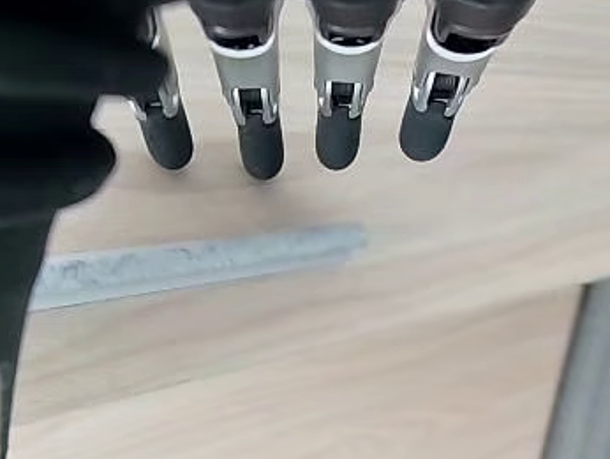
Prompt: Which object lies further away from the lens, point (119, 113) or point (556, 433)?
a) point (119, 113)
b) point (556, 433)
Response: b

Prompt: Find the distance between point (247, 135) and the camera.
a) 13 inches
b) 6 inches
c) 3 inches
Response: b

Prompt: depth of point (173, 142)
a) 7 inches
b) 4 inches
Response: a

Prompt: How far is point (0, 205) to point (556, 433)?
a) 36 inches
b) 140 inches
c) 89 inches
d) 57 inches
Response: a

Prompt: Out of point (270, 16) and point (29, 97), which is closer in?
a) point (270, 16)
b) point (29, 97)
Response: b

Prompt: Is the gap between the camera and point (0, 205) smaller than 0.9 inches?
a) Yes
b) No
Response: b

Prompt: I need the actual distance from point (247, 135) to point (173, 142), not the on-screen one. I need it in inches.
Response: 1 inch

